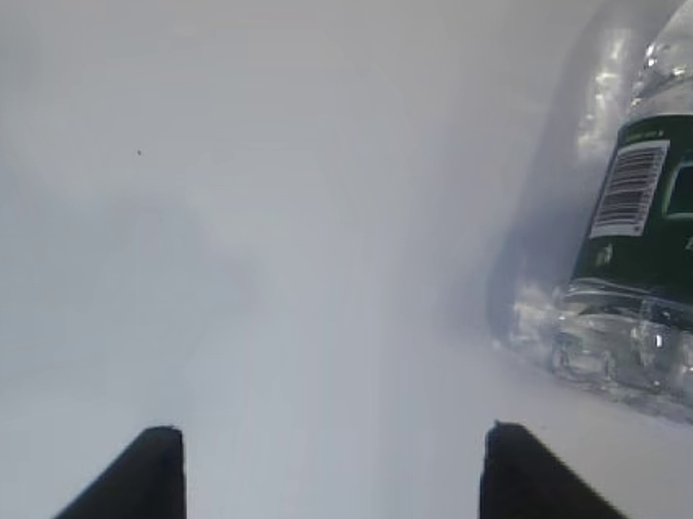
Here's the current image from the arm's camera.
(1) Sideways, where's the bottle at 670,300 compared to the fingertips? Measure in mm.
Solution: right by 97
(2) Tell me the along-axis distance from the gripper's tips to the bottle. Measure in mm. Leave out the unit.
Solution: 111
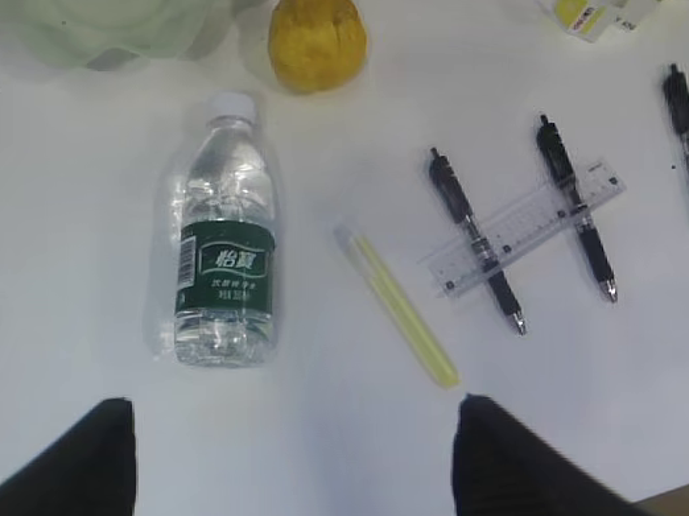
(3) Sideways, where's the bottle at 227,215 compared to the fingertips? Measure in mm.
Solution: left by 38
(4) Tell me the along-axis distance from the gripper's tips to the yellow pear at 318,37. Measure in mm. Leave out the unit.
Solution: 355
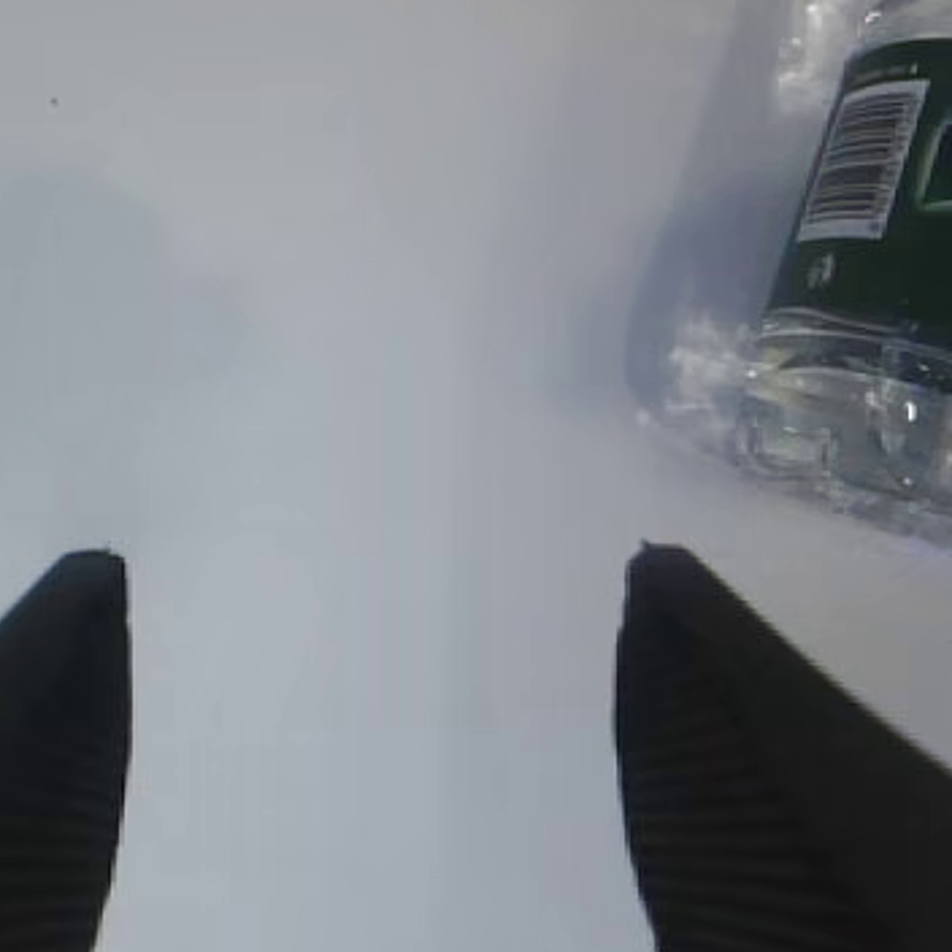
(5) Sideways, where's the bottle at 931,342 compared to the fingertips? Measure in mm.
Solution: right by 97
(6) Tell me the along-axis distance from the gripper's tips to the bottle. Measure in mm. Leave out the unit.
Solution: 111
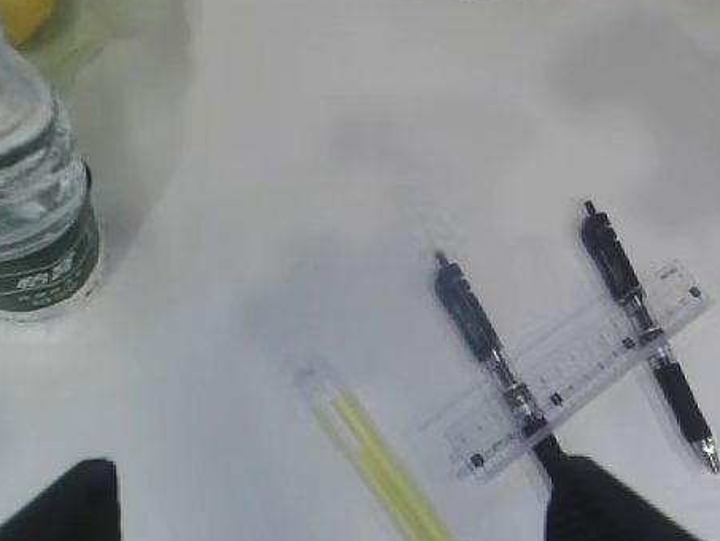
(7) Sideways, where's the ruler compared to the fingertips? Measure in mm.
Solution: right by 67
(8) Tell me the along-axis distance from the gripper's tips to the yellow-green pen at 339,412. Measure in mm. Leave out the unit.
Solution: 205
